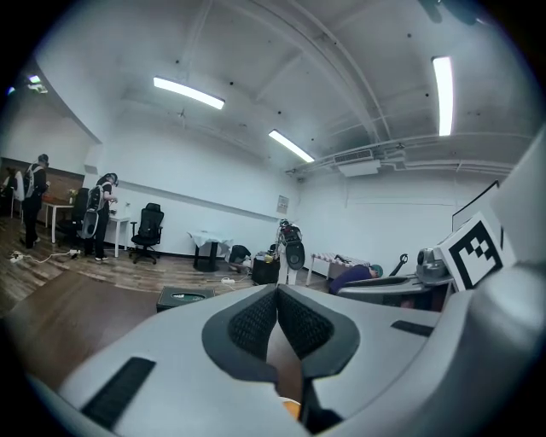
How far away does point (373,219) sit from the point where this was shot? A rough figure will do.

That's 2.6 meters.

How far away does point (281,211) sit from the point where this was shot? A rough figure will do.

That's 4.2 meters.

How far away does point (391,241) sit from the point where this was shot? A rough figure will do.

That's 2.2 meters.

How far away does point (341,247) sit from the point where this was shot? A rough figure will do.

That's 3.1 meters.

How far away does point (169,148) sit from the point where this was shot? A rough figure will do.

That's 2.2 meters.

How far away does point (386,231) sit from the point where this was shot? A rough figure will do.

That's 2.3 meters.

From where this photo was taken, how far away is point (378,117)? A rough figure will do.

1.7 meters or so.

